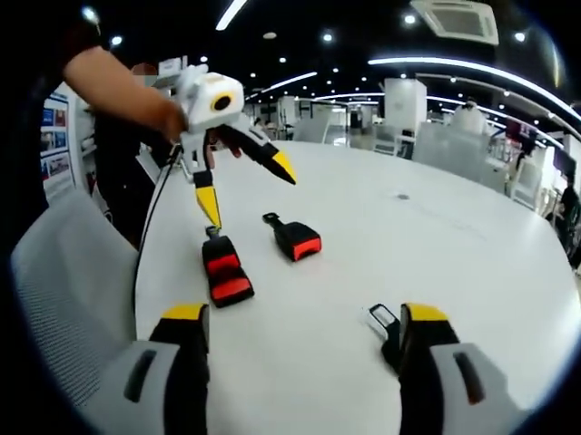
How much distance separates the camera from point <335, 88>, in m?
5.153 m
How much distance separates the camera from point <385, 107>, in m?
4.032 m
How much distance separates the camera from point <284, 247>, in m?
0.282 m
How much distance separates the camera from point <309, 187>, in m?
0.538 m
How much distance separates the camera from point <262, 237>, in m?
0.328 m
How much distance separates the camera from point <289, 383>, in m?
0.124 m
